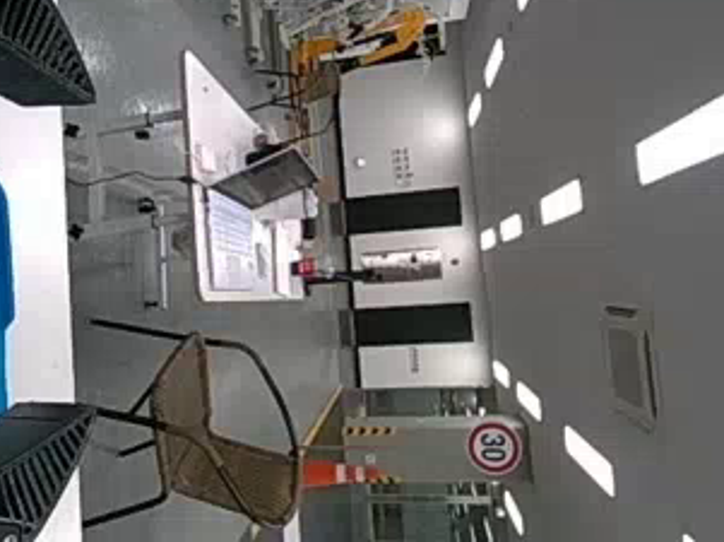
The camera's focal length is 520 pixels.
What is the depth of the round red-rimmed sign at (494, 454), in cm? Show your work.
Real span ≈ 45.7 cm
Edges: (494, 422), (494, 475)
Span in the image = 475 − 422 = 53 px
Distance = focal length × real span ÷ span in the image = 520 × 45.7 ÷ 53 = 448.4 cm
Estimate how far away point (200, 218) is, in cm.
118.5
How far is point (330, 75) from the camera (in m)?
4.58
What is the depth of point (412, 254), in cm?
884.2
